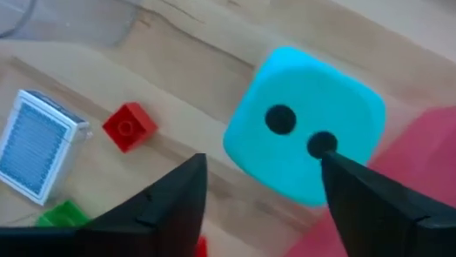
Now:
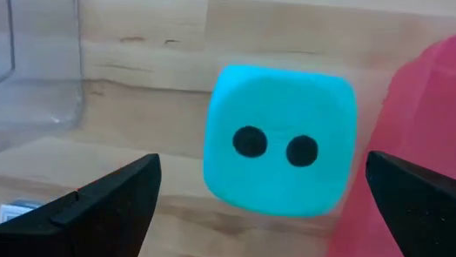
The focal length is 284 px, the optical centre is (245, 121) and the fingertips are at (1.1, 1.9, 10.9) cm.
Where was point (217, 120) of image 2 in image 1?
[259, 90]
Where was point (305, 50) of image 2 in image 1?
[351, 60]
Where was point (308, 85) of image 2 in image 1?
[352, 91]
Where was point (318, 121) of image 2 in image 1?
[348, 126]
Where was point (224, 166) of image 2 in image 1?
[250, 133]
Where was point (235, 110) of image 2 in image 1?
[279, 87]
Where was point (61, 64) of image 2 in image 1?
out of view
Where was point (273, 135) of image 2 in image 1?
[303, 121]
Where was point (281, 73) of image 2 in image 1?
[332, 71]
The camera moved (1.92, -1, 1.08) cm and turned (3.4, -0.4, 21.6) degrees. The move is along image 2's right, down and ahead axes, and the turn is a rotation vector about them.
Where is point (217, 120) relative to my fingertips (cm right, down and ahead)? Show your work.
Match in image 1: (259, 90)
Lens distortion: small
Without the rotation = (259, 90) rotated by (-3.4, 0.4, -21.6) degrees = (252, 103)
Parallax in x = 252 - 217 = 35 px
Pixels from centre = 252 - 245 = 7 px
Depth = (focal length * move right - pixels from centre * move ahead) / parallax = (284 * 1.92 - 7 * 1.08) / 35 = (545.28 - 7.56) / 35 = 537.72 / 35 = 15.4 cm
Right of the camera = (x - centre x) * depth / focal length = (217 - 245) * 15.4 / 284 = -1.5 cm
Down from the camera = (y - centre y) * depth / focal length = (120 - 121) * 15.4 / 284 = -0.1 cm
From the fingertips = (right, down, depth) - fingertips = (-1.5, -0.1, 15.4) - (1.1, 1.9, 10.9) = (-2.6, -2.0, 4.5) cm
Between the fingers? no
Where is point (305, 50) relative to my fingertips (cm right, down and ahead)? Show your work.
Match in image 1: (351, 60)
Lens distortion: small
Without the rotation = (351, 60) rotated by (-3.4, 0.4, -21.6) degrees = (325, 42)
Parallax in x = 325 - 305 = 20 px
Pixels from centre = 325 - 245 = 80 px
Depth = (focal length * move right - pixels from centre * move ahead) / parallax = (284 * 1.92 - 80 * 1.08) / 20 = (545.28 - 86.4) / 20 = 458.88 / 20 = 22.9 cm
Right of the camera = (x - centre x) * depth / focal length = (305 - 245) * 22.9 / 284 = 4.8 cm
Down from the camera = (y - centre y) * depth / focal length = (50 - 121) * 22.9 / 284 = -5.7 cm
From the fingertips = (right, down, depth) - fingertips = (4.8, -5.7, 22.9) - (1.1, 1.9, 10.9) = (3.7, -7.6, 12.0) cm
Between the fingers? no
